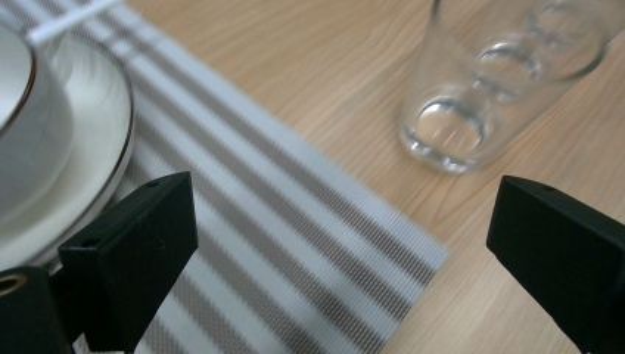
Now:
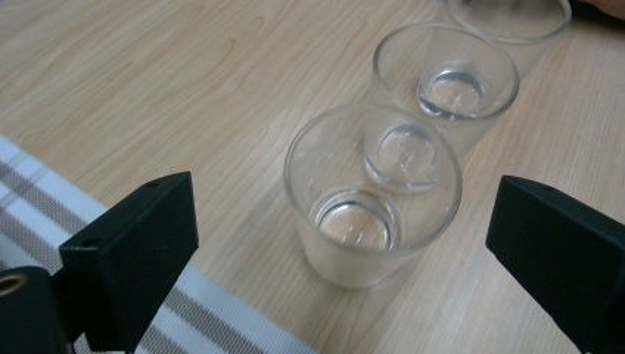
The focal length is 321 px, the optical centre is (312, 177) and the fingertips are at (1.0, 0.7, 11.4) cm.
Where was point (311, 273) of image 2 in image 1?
[404, 155]
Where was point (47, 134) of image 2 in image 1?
[165, 8]
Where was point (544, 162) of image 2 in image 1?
out of view
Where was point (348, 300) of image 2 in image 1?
[439, 181]
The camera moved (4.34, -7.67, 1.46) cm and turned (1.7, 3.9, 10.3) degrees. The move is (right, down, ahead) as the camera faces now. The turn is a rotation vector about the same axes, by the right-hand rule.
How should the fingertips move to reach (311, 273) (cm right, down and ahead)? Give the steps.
Match in image 1: (404, 155)
Lens distortion: small
With the camera's turn undone = (404, 155) rotated by (-1.7, -3.9, -10.3) degrees = (376, 151)
Disparity in y = 151 - 273 = -122 px
Pixels from centre = 151 - 177 = -26 px
Depth = (focal length * move down - pixels from centre * move ahead) / disparity = (321 * (-7.67) - (-26) * 1.46) / (-122) = (-2462.07 - (-37.96)) / (-122) = -2424.11 / (-122) = 19.9 cm
Right of the camera = (x - centre x) * depth / focal length = (311 - 312) * 19.9 / 321 = -0.1 cm
Down from the camera = (y - centre y) * depth / focal length = (273 - 177) * 19.9 / 321 = 6.0 cm
Offset = (right, down, depth) - fingertips = (-0.1, 6.0, 19.9) - (1.0, 0.7, 11.4) = (-1.1, 5.3, 8.5) cm
If I closed now, would that point be between the fingertips? no
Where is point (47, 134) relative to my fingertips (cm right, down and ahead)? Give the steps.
Match in image 1: (165, 8)
Lens distortion: small
With the camera's turn undone = (165, 8) rotated by (-1.7, -3.9, -10.3) degrees = (112, 45)
Disparity in y = 45 - 134 = -89 px
Pixels from centre = 45 - 177 = -132 px
Depth = (focal length * move down - pixels from centre * move ahead) / disparity = (321 * (-7.67) - (-132) * 1.46) / (-89) = (-2462.07 - (-192.72)) / (-89) = -2269.35 / (-89) = 25.5 cm
Right of the camera ~ -21.3 cm
Down from the camera ~ -3.4 cm
Offset = (right, down, depth) - fingertips = (-21.3, -3.4, 25.5) - (1.0, 0.7, 11.4) = (-22.3, -4.1, 14.1) cm
If I closed now, would that point be between the fingertips? no
